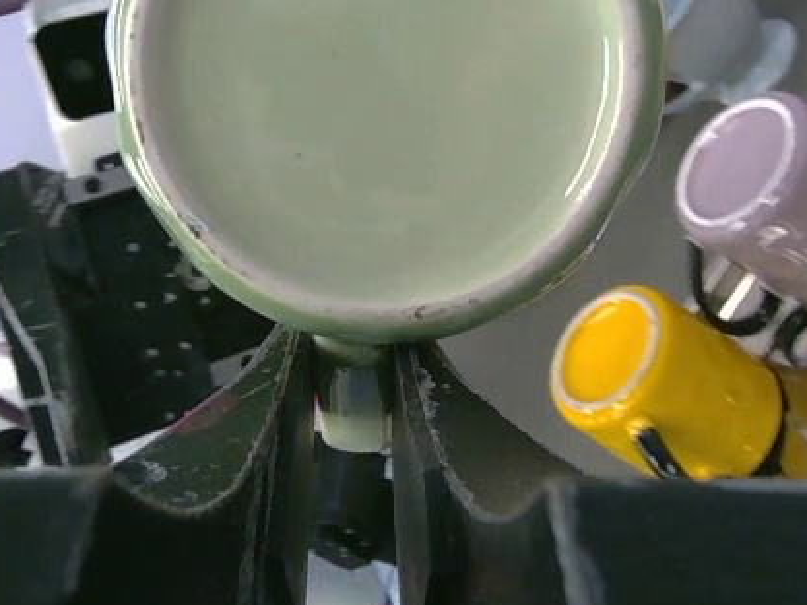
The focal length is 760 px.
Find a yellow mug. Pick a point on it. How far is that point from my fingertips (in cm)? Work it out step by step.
Where the fingertips would meet: pixel (359, 324), depth: about 14.9 cm
Yellow mug: pixel (660, 388), depth: about 36.0 cm
Forward = object depth - fingertip depth = 36.0 - 14.9 = 21.1 cm
Right of the fingertips: about 13.8 cm
Down from the fingertips: about 5.9 cm
Straight-line distance = sqrt(forward^2 + right^2 + down^2) = sqrt(21.1^2 + 13.8^2 + 5.9^2) = 25.9 cm
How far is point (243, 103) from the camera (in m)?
0.104
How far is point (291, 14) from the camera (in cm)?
10.2
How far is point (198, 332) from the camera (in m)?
0.274
